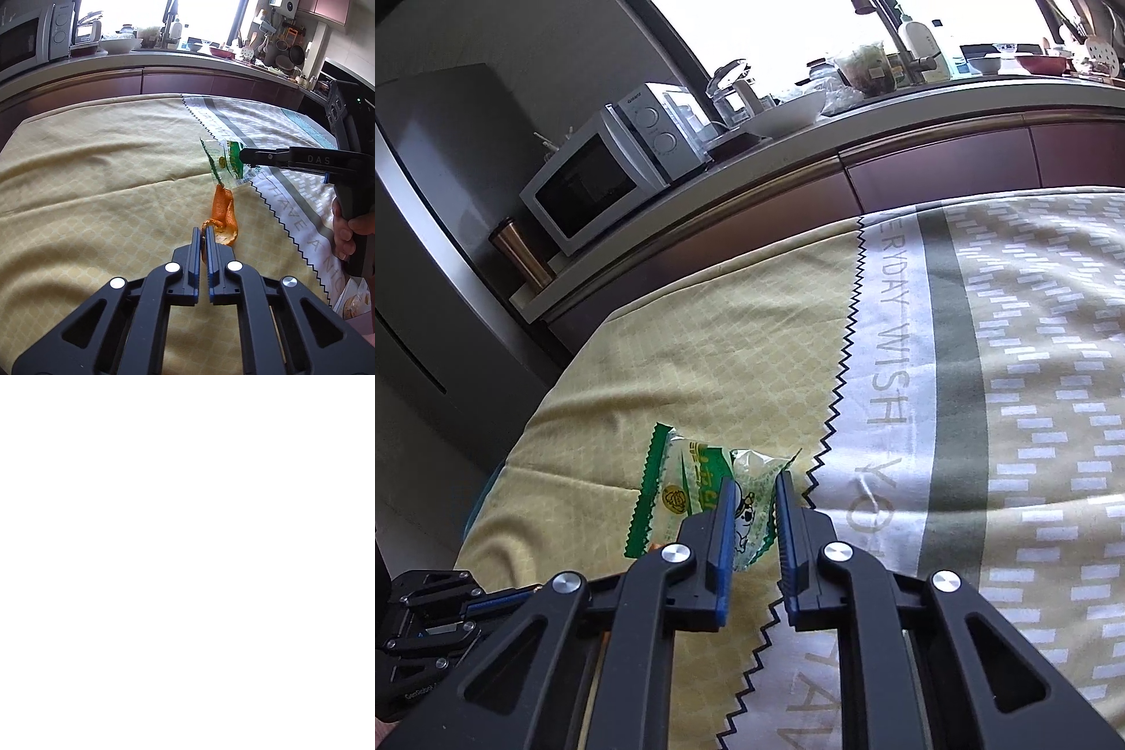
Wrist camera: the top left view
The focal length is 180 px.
<question>Could you check which is nearer to the camera, the orange peel @ 224,212 or the wrapper @ 225,161? Tell me briefly.</question>
<answer>Should be the orange peel.</answer>
<question>Could you estimate how far pixel 106,153 is from the camera? Tell me briefly.</question>
<answer>7.8 inches from the camera.</answer>
<question>How far is pixel 266,252 from me, looking through this camera? Tell me briefly.</question>
<answer>5.8 inches or so.</answer>
<question>Guess how far pixel 249,152 is from the lens. Tell me briefly.</question>
<answer>7.3 inches from the camera.</answer>
<question>How much more distant than pixel 115,211 is pixel 142,86? Tell me briefly.</question>
<answer>Around 15.0 inches deeper.</answer>
<question>Estimate depth: the yellow patterned cloth @ 84,172. Tell me briefly.</question>
<answer>I'd say 6.8 inches.</answer>
<question>Q: distance between pixel 341,127 and the yellow patterned cloth @ 84,172? Tell me briefly.</question>
<answer>Roughly 11.2 inches.</answer>
